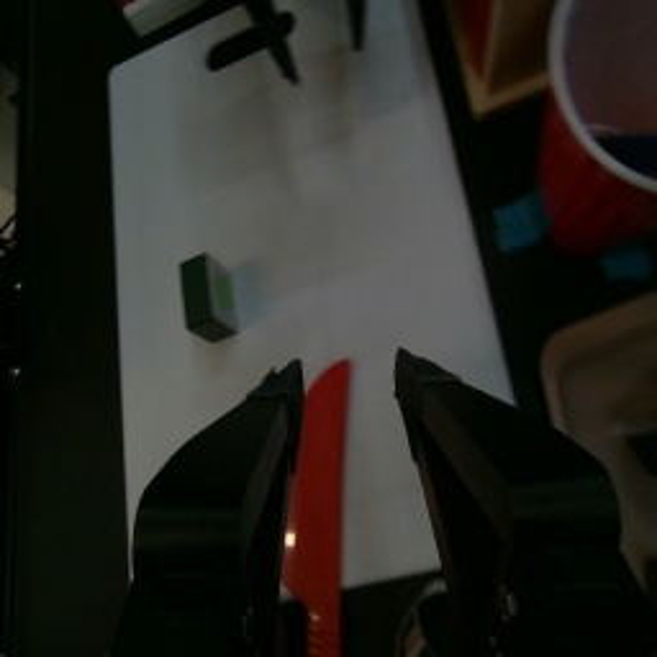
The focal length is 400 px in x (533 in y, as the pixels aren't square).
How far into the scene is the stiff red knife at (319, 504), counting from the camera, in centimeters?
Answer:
I'd say 25.3 cm.
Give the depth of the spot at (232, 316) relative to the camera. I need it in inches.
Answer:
Roughly 11.1 in from the viewpoint.
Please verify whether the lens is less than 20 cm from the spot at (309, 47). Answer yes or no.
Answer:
no
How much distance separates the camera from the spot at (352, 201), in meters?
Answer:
0.286 m or so.
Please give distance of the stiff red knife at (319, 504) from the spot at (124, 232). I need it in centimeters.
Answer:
Close to 22.8 cm.
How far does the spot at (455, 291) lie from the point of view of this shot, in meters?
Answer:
It's roughly 0.259 m from the lens.
